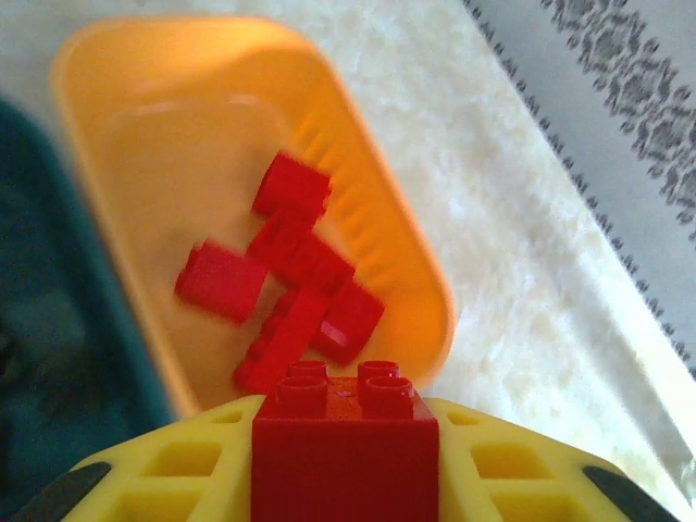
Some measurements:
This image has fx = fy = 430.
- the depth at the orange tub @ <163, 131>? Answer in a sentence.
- In this image, the depth of the orange tub @ <163, 131> is roughly 0.278 m.
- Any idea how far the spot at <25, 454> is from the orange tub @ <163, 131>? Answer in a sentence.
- Between the spot at <25, 454> and the orange tub @ <163, 131>, the distance is 0.196 m.
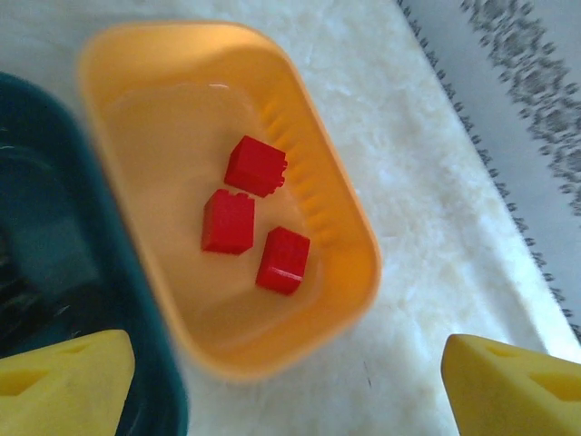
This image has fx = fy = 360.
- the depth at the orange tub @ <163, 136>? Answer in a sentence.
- In this image, the depth of the orange tub @ <163, 136> is roughly 0.289 m.
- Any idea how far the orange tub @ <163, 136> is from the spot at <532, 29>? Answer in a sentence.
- Between the orange tub @ <163, 136> and the spot at <532, 29>, the distance is 0.489 m.
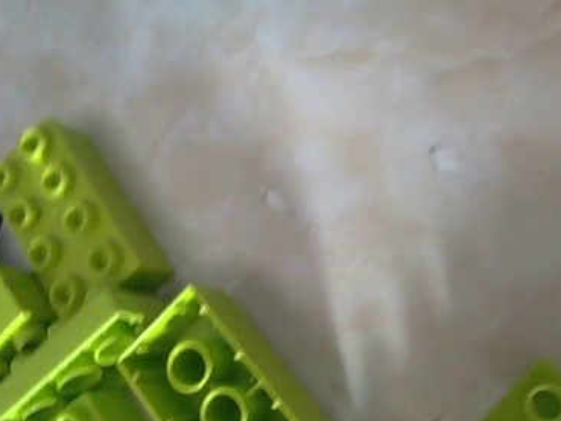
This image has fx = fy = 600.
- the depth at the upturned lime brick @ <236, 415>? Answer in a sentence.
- In this image, the depth of the upturned lime brick @ <236, 415> is roughly 0.155 m.
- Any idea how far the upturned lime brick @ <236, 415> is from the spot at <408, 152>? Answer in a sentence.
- Between the upturned lime brick @ <236, 415> and the spot at <408, 152>, the distance is 0.086 m.
